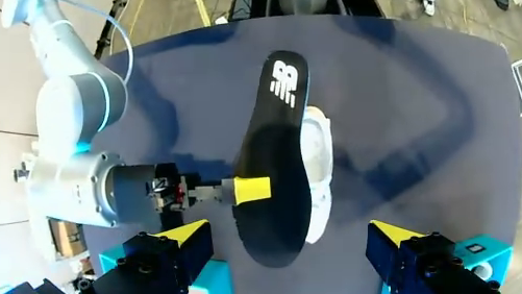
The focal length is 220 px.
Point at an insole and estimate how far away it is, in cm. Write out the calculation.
Location: (277, 167)
Edge pixels: (238, 158), (302, 158)
Size in pixels = 302 - 238 = 64 px
Actual size ≈ 6.9 cm
Depth = focal length × actual size / size in pixels = 220 × 6.9 / 64 = 23.7 cm
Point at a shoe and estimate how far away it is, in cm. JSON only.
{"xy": [322, 158], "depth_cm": 41.4}
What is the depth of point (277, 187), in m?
0.232
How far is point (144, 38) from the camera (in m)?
1.431
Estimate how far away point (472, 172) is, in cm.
46.6
